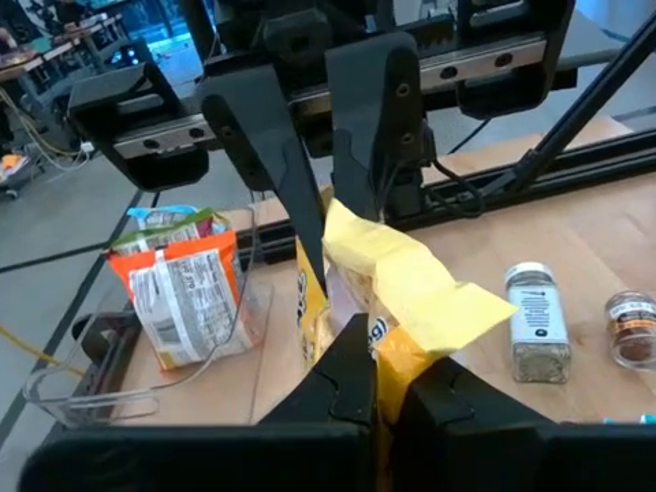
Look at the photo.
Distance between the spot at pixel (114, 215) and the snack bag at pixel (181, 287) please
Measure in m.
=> 2.804
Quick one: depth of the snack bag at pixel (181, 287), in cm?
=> 42.1
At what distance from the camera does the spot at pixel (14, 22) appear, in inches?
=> 156.0
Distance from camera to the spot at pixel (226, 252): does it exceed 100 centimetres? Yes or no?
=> No.
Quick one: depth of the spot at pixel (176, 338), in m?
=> 0.433
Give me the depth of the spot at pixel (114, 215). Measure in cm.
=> 290.8
